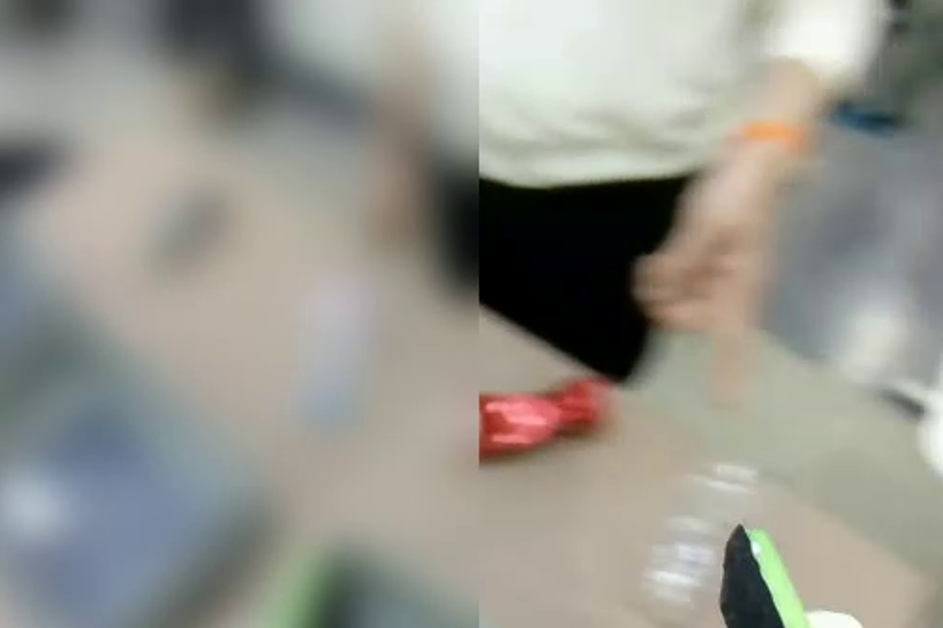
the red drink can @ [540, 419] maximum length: 4.1 inches.
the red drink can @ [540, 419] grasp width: 1.7 inches.
